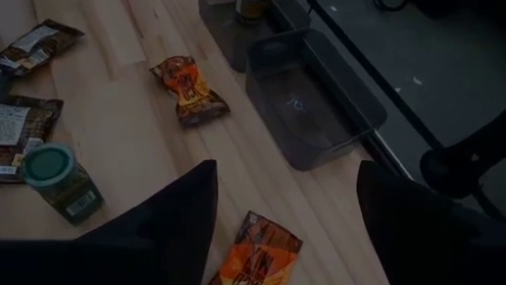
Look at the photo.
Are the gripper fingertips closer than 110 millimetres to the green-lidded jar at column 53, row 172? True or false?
false
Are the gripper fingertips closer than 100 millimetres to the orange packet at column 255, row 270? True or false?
false
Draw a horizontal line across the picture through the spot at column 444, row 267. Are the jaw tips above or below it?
above
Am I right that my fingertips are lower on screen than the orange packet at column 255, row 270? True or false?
false
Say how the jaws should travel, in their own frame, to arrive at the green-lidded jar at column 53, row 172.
199 millimetres left, then 90 millimetres down, then 155 millimetres forward
